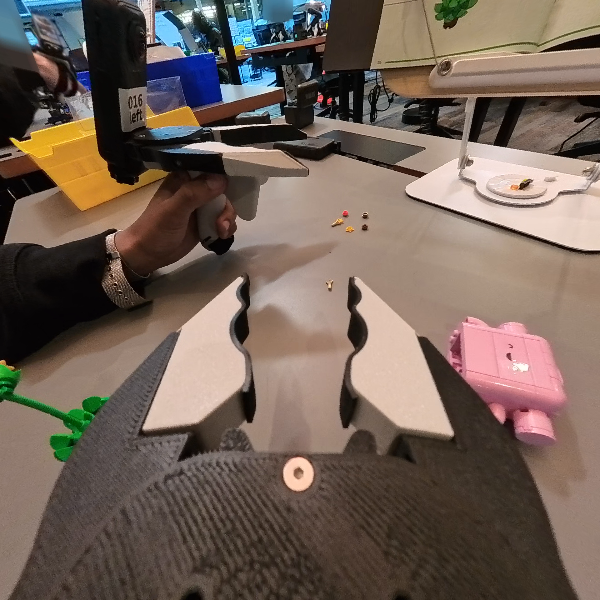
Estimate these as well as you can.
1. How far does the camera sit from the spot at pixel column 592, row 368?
Close to 170 millimeters.
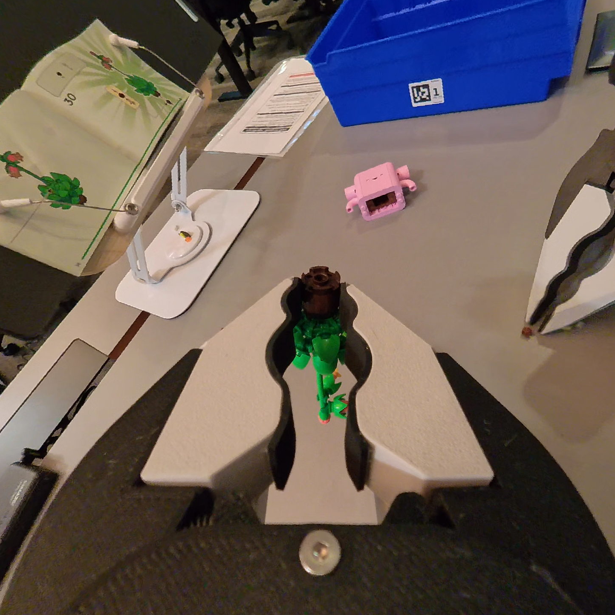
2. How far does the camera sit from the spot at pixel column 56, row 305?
Close to 281 millimeters.
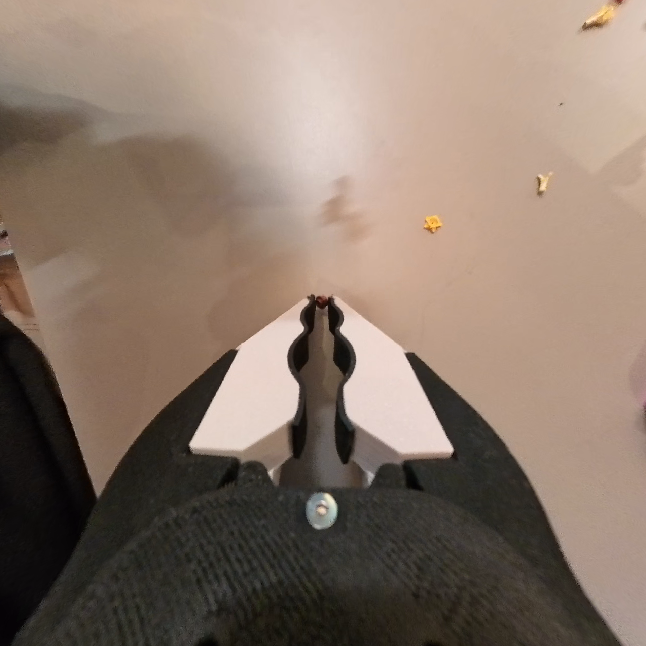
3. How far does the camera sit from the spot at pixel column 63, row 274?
Close to 176 millimeters.
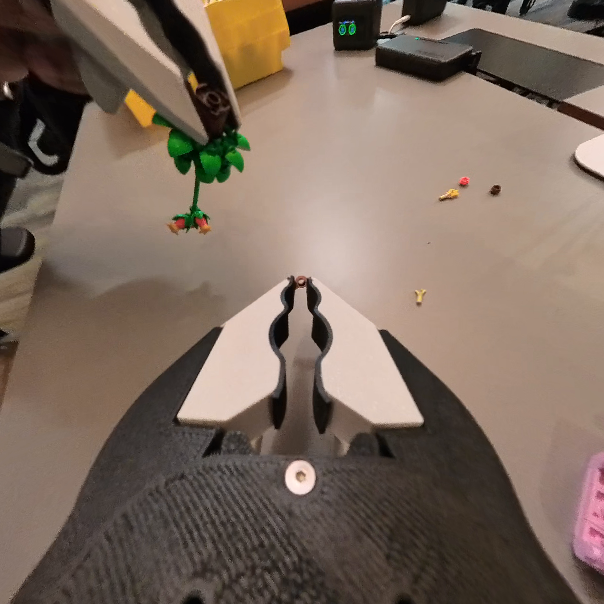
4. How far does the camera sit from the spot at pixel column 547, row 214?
Close to 208 millimeters.
